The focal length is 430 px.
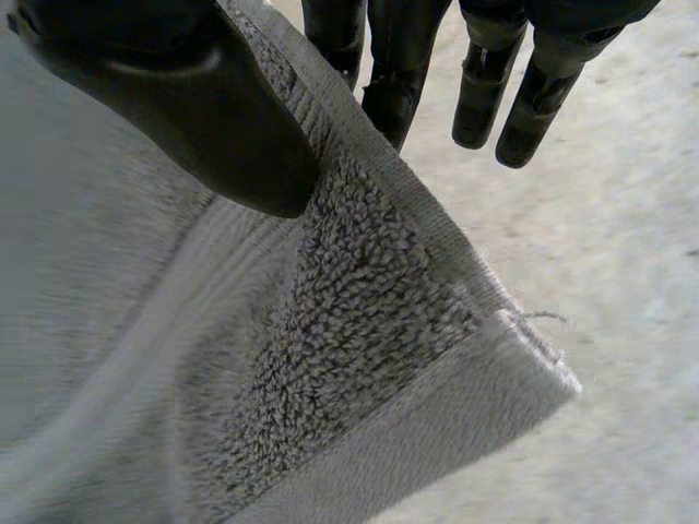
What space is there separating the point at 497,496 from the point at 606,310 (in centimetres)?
27.0

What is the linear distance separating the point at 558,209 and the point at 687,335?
0.22 meters

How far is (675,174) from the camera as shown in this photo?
1.938 ft

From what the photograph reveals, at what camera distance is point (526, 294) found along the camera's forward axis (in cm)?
57.4

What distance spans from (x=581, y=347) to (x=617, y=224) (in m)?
0.18

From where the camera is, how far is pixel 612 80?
650 millimetres

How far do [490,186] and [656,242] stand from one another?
0.23 metres

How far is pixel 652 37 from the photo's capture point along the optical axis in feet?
2.17

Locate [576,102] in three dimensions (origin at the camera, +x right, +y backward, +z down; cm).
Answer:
(35.0, -64.9, -23.8)

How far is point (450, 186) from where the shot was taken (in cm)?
63.2

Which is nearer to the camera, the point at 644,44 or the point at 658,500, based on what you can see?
the point at 658,500

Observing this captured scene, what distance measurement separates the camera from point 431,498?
520mm

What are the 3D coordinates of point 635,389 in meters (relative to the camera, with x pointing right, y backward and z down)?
(0.353, -0.519, 0.159)

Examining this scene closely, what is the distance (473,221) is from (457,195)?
45 millimetres

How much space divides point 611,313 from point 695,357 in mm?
102

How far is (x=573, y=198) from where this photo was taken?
604 mm

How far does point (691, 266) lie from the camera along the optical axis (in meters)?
0.55

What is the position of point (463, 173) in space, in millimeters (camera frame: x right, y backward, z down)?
(174, -636, -126)

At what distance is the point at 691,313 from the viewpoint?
533mm
